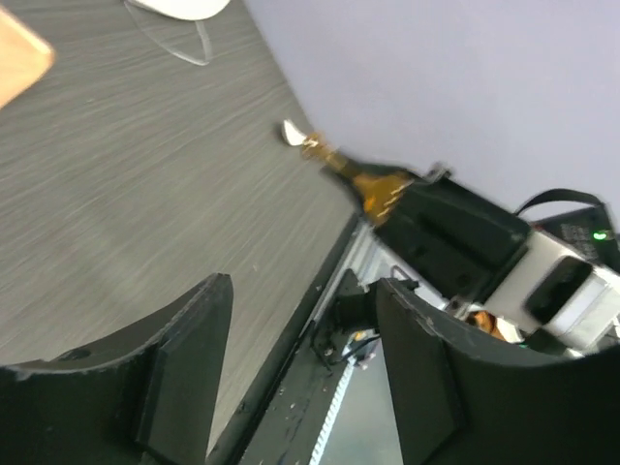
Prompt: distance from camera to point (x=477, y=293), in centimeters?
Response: 23.4

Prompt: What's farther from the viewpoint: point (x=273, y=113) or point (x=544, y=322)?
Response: point (x=273, y=113)

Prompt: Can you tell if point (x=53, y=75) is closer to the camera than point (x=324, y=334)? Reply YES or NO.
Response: YES

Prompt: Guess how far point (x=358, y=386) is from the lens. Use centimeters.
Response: 66.4

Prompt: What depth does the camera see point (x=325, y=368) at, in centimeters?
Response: 59.9

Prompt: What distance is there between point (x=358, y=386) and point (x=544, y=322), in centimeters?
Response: 51.1

